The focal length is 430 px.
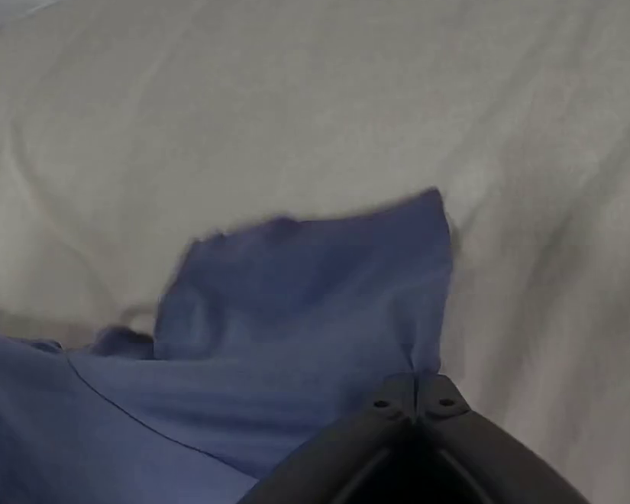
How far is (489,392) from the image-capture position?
198mm

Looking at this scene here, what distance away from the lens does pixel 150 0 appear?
1.955 ft

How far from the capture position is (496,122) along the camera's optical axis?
0.267 m

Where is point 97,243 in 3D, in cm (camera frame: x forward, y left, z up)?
(33.9, 18.2, 0.3)

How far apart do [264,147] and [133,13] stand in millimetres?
465

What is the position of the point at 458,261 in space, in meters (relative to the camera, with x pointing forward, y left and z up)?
(0.233, -0.079, -0.006)

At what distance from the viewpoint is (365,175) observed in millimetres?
282

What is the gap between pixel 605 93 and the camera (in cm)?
24.3

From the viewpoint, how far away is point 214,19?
470 millimetres

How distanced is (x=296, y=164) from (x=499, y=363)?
0.191 metres

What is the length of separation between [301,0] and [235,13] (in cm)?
8.6

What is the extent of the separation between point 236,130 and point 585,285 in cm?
28.2

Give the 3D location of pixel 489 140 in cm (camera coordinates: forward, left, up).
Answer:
(26.2, -11.4, 7.3)

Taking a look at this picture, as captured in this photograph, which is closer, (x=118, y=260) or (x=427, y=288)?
(x=427, y=288)

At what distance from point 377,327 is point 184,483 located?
139mm

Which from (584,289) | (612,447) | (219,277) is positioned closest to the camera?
(612,447)

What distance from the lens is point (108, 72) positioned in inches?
19.37

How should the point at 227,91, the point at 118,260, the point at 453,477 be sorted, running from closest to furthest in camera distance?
1. the point at 453,477
2. the point at 118,260
3. the point at 227,91

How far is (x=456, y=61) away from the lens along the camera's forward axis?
308 millimetres

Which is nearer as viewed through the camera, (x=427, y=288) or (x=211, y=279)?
(x=427, y=288)

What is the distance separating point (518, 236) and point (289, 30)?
31.4 centimetres

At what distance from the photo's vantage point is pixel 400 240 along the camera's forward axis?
0.250m

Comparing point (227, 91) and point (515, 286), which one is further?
point (227, 91)
